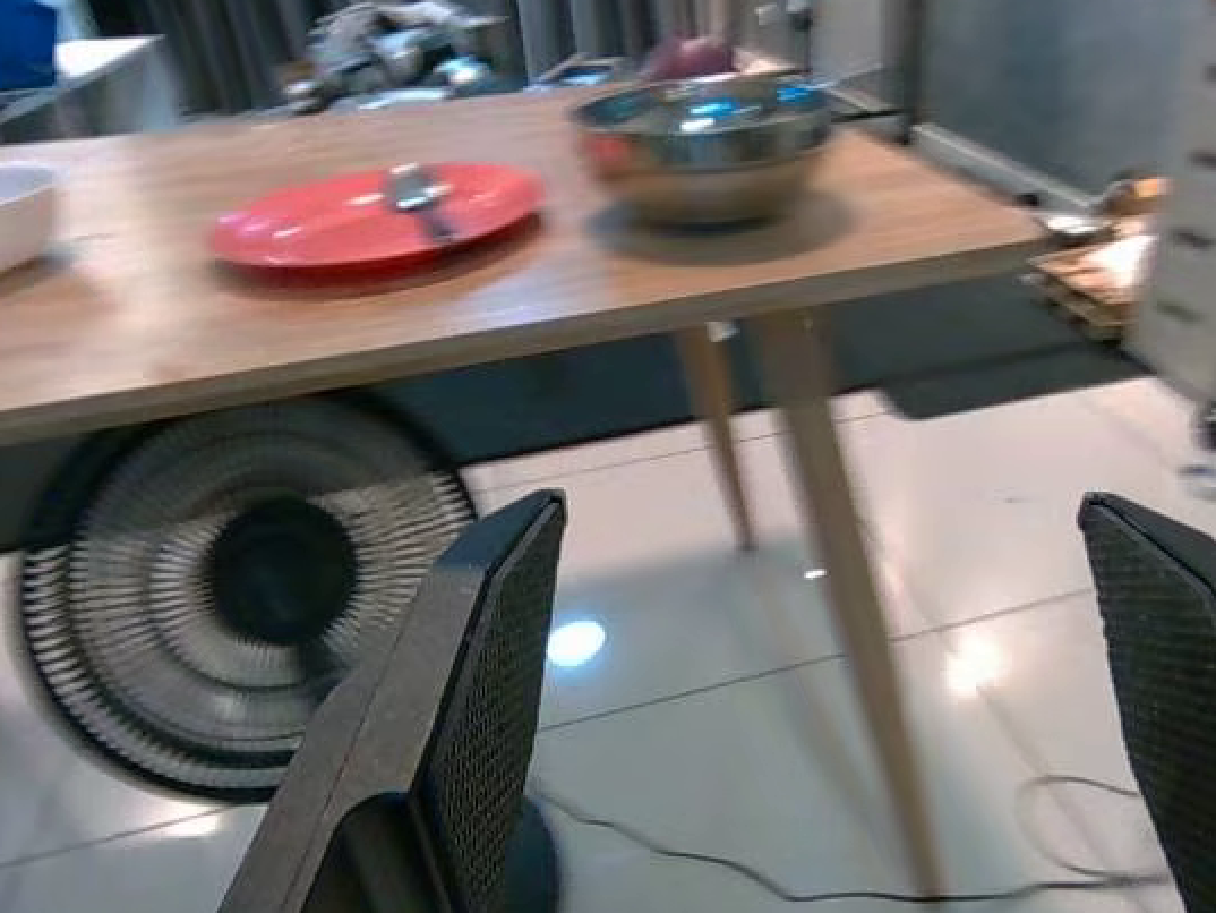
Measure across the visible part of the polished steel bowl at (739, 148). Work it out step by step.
Actual size ≈ 13.4 cm
Endpoints: (590, 164), (824, 139)
Apparent size = √((824 − 590)² + (164 − 139)²) = 235 px
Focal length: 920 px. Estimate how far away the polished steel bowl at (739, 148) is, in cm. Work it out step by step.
Depth = focal length × actual size / apparent size = 920 × 13.4 / 235 = 52.5 cm
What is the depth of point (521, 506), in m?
0.11
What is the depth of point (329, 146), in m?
0.80
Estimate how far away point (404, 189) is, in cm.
59.4
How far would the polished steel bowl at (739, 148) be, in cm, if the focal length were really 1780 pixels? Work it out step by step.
Depth = focal length × actual size / apparent size = 1780 × 13.4 / 235 = 101.5 cm
